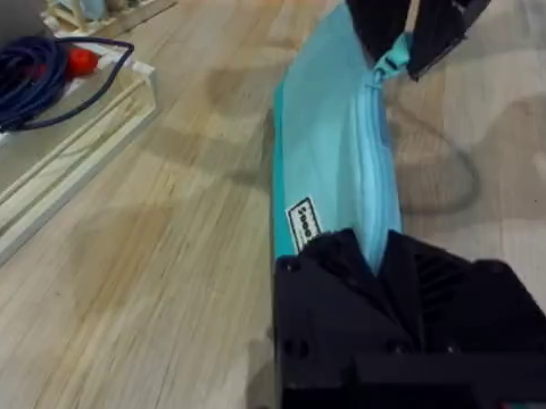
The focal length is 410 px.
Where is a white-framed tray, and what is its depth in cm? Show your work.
Location: (33, 160)
Endpoints: (16, 132), (67, 201)
Size in the image = √((67 − 16)² + (201 − 132)²) = 86 px
Actual size ≈ 5.5 cm
Depth = focal length × actual size ÷ size in the image = 410 × 5.5 ÷ 86 = 26.2 cm
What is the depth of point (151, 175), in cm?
31.0
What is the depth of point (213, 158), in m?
0.32
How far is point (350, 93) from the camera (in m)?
0.21
